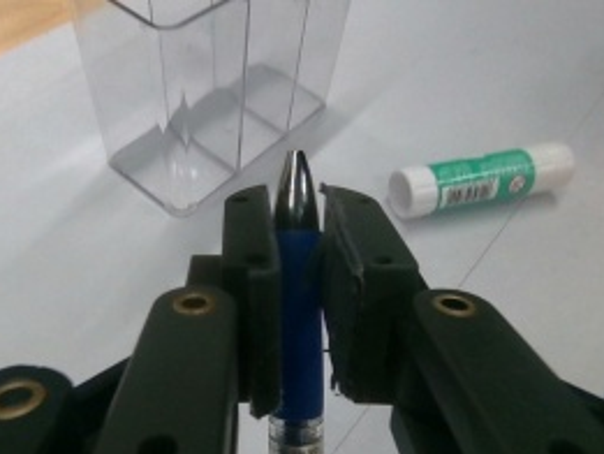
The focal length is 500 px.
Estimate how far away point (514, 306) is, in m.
0.237
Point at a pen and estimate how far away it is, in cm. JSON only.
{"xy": [292, 422], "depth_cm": 9.1}
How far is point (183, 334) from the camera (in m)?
0.069
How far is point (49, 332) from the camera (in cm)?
21.4
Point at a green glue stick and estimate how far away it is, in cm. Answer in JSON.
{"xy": [443, 186], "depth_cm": 24.5}
